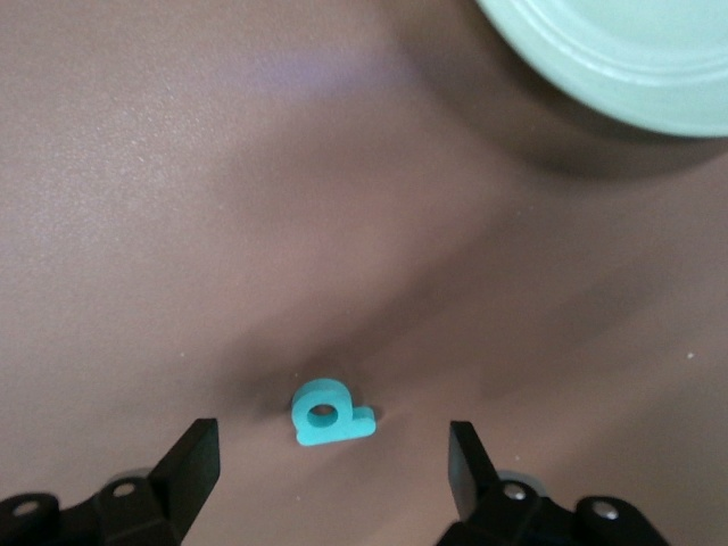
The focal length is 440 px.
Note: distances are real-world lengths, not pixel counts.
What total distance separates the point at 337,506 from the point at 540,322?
0.392 feet

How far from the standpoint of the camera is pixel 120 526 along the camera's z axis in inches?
3.76

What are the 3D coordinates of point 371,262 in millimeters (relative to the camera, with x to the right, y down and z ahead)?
(2, -5, 165)

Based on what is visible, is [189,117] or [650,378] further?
[650,378]

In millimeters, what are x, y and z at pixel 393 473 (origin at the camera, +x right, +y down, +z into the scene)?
(11, 87, 192)

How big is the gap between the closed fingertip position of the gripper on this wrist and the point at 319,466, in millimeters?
34

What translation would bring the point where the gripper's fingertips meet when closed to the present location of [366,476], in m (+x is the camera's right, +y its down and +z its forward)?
(0.011, 0.028, 0.027)

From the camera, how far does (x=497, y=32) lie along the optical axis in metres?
0.145

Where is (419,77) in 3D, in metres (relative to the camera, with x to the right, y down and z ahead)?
(0.018, -0.066, 0.147)

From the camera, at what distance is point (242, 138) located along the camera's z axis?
14.9 centimetres

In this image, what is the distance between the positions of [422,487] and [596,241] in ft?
0.421

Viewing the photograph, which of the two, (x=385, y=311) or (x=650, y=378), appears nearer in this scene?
(x=385, y=311)

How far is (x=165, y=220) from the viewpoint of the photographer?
153 mm

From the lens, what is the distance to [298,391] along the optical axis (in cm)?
17.4

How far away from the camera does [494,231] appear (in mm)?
165

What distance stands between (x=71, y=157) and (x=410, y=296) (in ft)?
0.416

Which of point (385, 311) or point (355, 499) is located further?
point (355, 499)

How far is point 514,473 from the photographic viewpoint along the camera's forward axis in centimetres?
19.8

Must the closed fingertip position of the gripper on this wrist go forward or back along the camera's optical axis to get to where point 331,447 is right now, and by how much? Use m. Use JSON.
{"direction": "forward", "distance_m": 0.022}

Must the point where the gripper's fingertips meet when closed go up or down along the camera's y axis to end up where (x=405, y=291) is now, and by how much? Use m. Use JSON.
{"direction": "up", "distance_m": 0.053}

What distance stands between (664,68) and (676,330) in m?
0.106

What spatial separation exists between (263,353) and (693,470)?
20.9 cm

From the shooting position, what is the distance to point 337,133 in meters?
0.151

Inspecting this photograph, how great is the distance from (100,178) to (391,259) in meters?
0.105

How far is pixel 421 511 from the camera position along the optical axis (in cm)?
19.9
